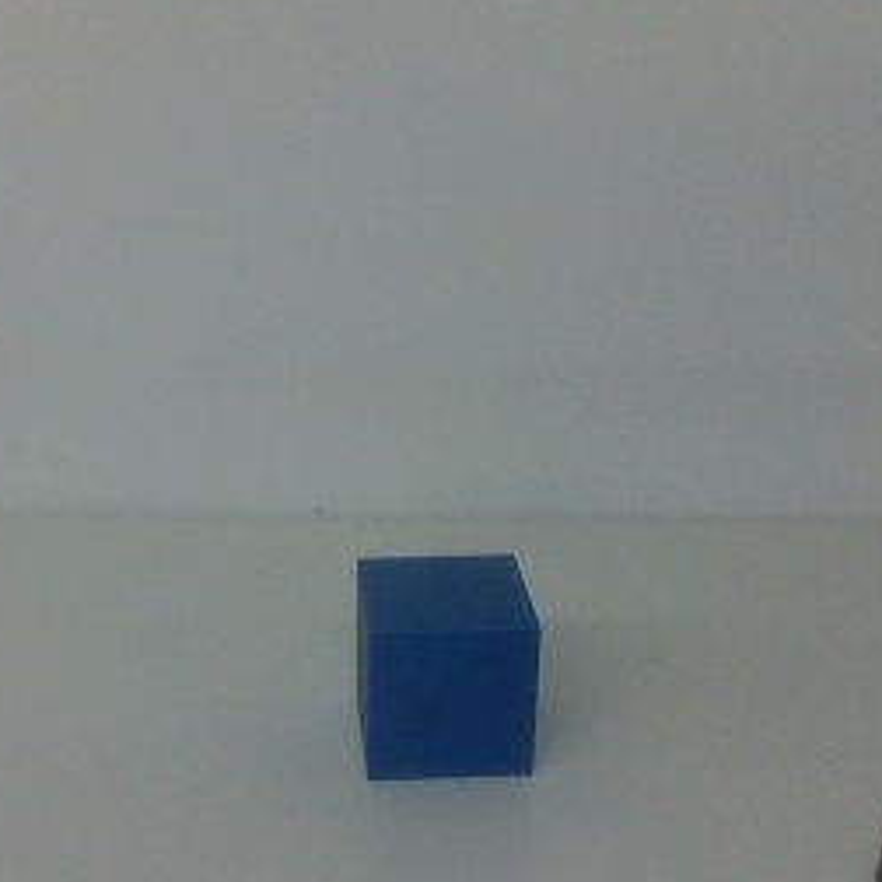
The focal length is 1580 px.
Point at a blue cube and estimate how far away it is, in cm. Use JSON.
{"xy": [446, 607], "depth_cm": 45.3}
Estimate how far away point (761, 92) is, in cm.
56.3
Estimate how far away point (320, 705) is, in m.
0.505
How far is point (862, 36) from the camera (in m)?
0.554
